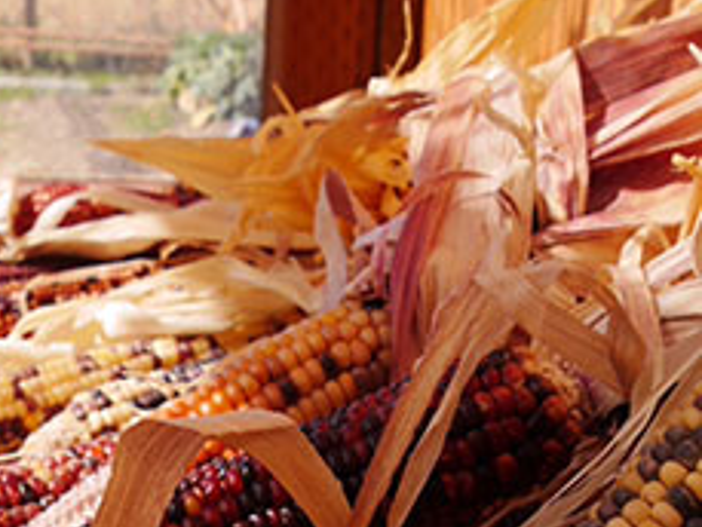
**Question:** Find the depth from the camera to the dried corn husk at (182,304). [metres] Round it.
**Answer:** ~0.77 m

